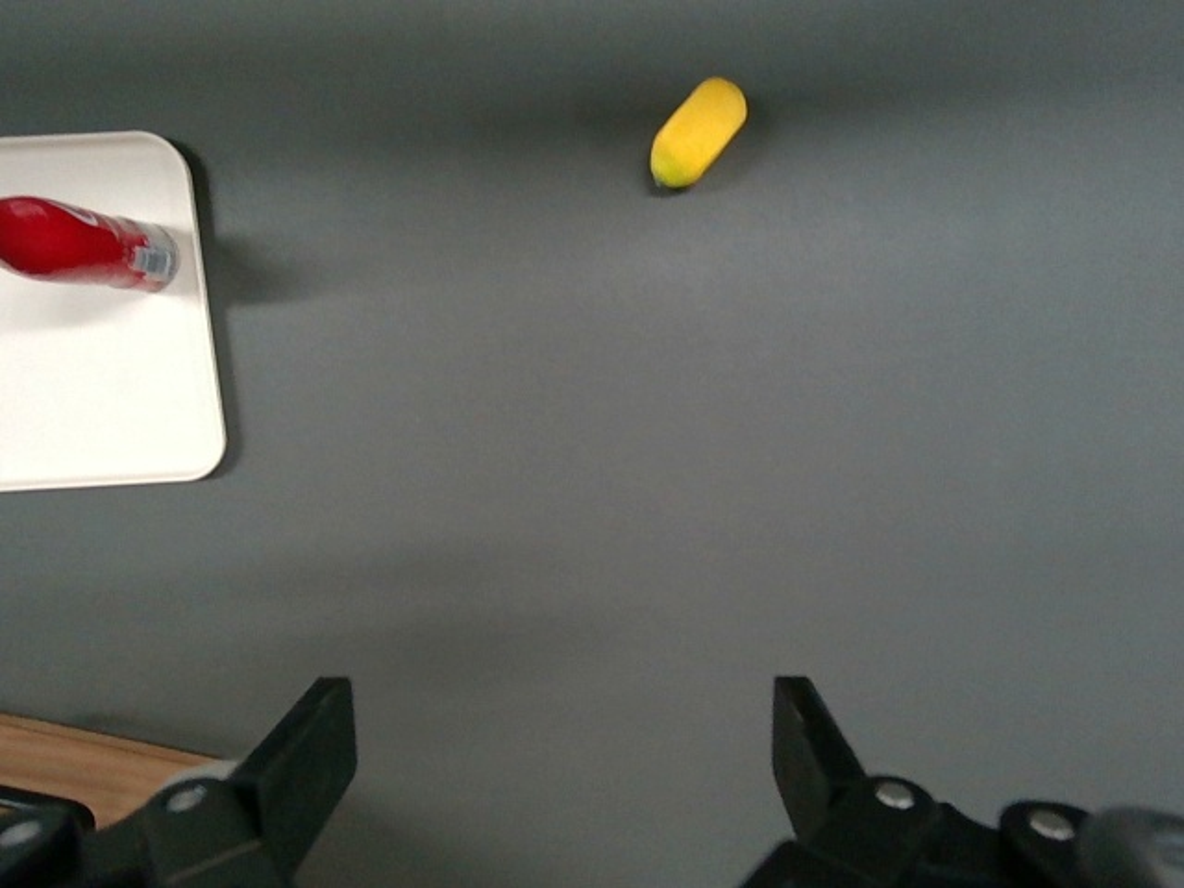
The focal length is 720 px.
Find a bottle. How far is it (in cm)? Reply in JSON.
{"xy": [50, 241], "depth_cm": 42.7}
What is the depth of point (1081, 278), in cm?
57.1
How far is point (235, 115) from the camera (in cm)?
53.5
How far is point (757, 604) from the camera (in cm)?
60.3
